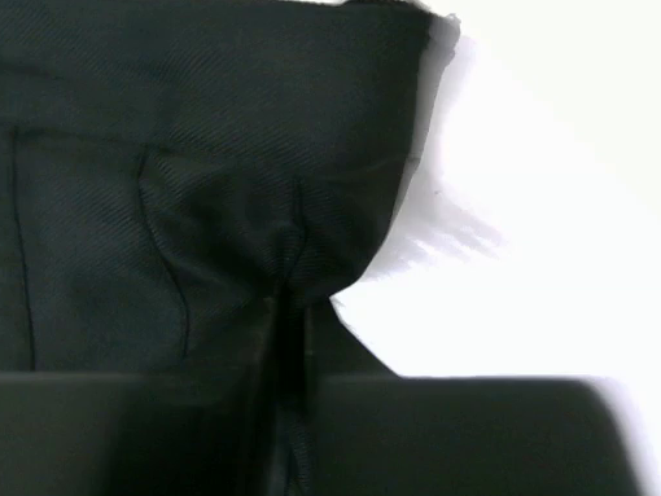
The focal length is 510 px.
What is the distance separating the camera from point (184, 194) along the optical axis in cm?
13.2

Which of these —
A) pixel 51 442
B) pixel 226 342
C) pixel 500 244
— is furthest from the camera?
pixel 500 244

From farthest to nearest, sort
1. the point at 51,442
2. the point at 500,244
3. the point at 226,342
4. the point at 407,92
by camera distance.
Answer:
1. the point at 500,244
2. the point at 407,92
3. the point at 226,342
4. the point at 51,442

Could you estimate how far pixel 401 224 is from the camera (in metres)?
0.14

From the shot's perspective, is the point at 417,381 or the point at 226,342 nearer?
the point at 417,381

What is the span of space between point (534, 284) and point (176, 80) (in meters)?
0.11

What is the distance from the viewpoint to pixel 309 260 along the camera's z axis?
0.424 ft

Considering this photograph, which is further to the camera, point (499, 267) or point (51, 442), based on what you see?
point (499, 267)

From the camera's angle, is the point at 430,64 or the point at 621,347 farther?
the point at 621,347

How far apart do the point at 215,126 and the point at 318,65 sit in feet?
0.10

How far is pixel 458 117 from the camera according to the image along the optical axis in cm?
12.9

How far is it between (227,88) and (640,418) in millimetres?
164

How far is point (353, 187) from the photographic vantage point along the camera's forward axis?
0.417 feet

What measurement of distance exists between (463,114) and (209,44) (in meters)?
0.07

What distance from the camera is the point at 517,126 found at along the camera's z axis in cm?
13.0

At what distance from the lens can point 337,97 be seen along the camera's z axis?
119mm

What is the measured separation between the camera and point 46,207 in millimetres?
146

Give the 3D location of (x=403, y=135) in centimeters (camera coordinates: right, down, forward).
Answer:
(1.8, -2.8, 12.7)

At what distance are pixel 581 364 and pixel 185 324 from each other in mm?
122

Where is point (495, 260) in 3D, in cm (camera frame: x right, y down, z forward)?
(4.7, 0.4, 14.7)

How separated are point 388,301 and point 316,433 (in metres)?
0.12

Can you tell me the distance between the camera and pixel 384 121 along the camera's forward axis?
12.4cm

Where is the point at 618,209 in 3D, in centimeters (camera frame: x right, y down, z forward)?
(7.8, -1.1, 13.8)
